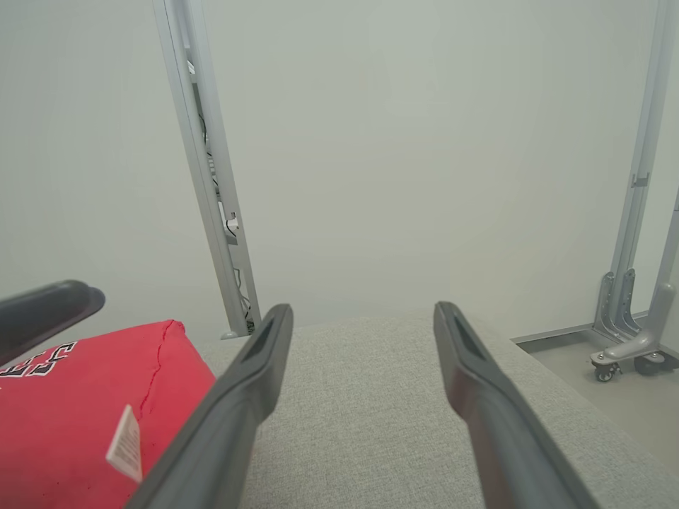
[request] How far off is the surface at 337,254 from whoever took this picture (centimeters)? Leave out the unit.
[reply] 77
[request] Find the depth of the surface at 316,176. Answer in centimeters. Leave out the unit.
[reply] 72
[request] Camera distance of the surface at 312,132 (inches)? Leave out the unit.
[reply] 28
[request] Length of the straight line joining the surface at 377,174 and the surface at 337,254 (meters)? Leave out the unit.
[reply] 0.19
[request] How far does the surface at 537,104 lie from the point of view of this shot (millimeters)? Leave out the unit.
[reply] 739
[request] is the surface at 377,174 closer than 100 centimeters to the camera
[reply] yes
